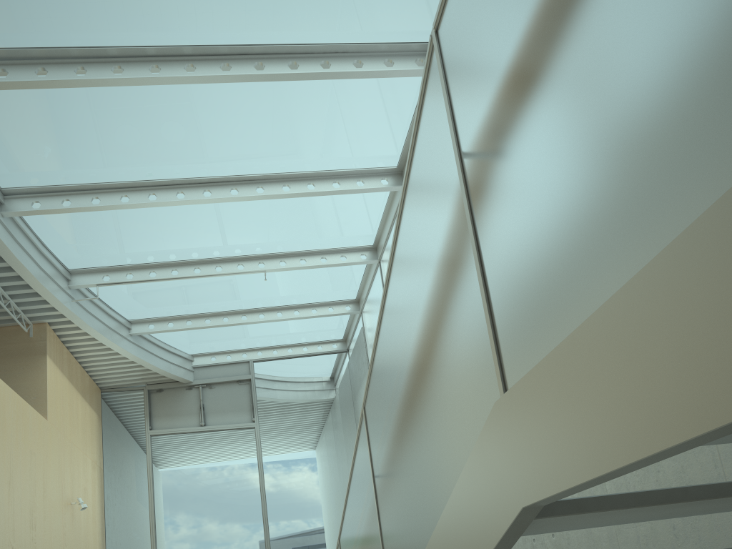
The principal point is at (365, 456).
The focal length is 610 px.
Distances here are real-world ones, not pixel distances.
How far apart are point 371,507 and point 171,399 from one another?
30.9 ft

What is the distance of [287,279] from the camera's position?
373 inches

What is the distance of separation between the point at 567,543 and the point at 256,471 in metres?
7.96

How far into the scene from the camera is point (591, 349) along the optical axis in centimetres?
96

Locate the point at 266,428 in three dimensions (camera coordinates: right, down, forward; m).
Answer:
(-1.89, -0.53, 11.62)

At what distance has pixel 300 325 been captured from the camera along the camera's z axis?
11257 mm

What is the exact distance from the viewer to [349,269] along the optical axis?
375 inches

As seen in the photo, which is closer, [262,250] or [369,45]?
[369,45]

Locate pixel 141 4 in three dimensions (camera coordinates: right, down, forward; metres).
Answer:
(-1.76, -3.54, 4.77)

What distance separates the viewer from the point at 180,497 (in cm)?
1104

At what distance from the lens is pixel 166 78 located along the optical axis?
521cm

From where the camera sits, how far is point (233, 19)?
5.04m

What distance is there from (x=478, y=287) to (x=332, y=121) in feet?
19.3

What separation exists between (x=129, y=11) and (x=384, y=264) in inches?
180

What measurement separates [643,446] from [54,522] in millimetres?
8512

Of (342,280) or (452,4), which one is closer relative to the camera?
(452,4)

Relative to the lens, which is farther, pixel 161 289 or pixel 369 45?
pixel 161 289

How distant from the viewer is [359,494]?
3266mm

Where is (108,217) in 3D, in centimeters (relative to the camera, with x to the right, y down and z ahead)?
(-306, -284, 722)

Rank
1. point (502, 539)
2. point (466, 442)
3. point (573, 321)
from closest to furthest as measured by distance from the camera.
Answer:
point (573, 321)
point (502, 539)
point (466, 442)

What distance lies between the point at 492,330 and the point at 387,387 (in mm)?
1078

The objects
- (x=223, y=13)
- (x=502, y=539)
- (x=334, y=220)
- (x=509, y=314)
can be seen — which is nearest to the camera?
(x=509, y=314)

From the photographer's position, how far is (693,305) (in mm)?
734
